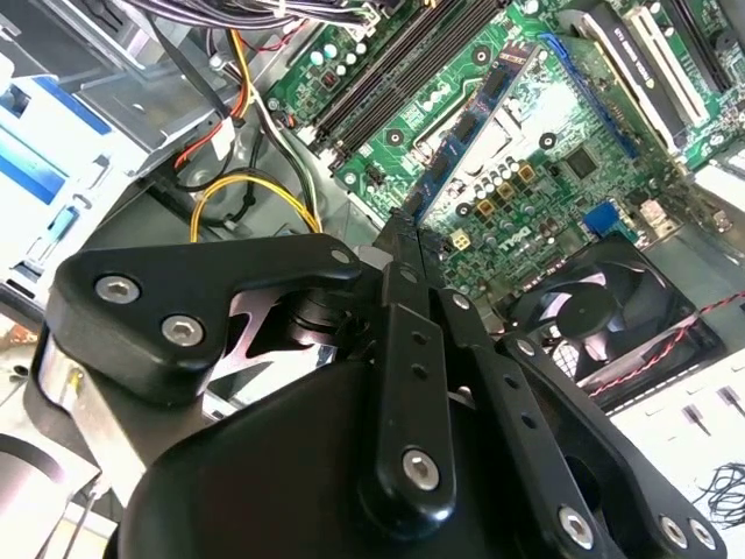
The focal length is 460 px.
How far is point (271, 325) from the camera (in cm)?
11.2
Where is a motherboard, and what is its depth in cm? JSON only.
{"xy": [624, 98], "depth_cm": 24.1}
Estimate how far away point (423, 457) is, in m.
0.066
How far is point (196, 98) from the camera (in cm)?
23.5
